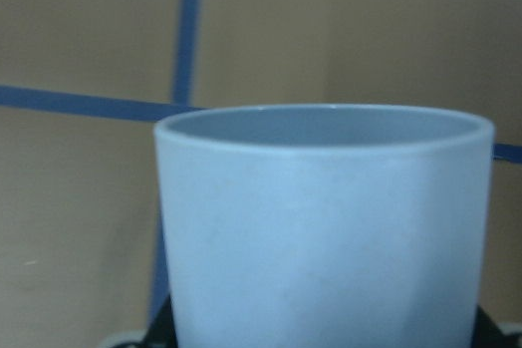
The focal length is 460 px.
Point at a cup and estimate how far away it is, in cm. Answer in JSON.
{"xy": [324, 225], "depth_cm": 10.9}
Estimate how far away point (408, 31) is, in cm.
25.8
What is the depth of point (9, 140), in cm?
23.0
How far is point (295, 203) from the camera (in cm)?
10.8
